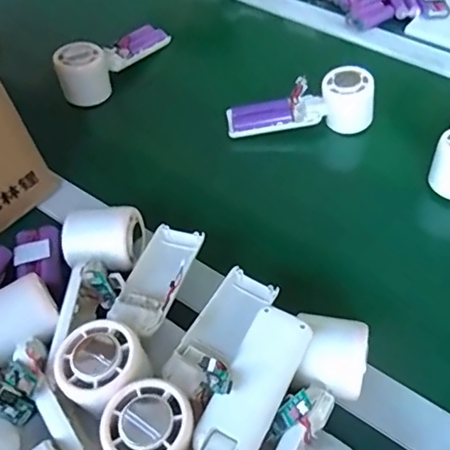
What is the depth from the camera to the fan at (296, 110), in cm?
59.3
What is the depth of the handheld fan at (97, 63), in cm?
65.0
